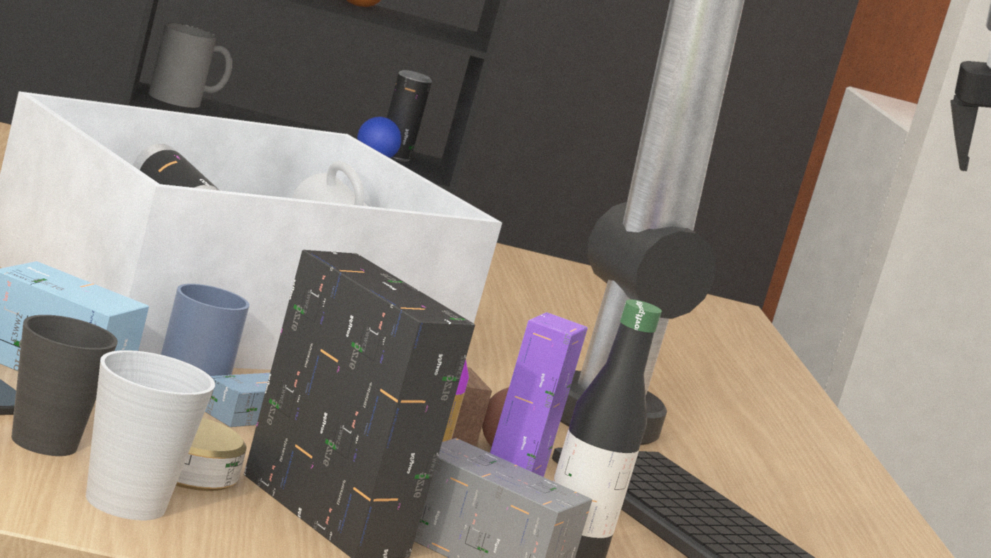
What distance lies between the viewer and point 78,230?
2105 mm

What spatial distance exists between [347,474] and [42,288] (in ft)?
1.176

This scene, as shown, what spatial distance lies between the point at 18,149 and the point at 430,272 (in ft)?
1.405

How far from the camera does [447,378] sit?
172.5 centimetres

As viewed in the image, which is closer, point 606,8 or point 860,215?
point 860,215

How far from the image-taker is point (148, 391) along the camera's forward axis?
165.0 centimetres

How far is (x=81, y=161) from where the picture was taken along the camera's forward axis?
211.0 centimetres

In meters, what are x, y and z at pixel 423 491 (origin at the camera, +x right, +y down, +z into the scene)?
(-0.057, 0.167, 1.753)

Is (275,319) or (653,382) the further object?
(653,382)

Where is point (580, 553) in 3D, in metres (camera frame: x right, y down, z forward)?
(0.069, 0.223, 1.814)

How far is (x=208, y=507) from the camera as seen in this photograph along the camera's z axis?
1756mm

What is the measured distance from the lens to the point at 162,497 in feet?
5.567

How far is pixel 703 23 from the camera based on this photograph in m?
2.131

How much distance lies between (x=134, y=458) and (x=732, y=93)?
3260 millimetres

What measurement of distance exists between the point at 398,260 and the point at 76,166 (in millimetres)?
324

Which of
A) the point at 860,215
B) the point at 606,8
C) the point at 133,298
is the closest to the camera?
the point at 133,298

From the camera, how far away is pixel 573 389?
7.337ft
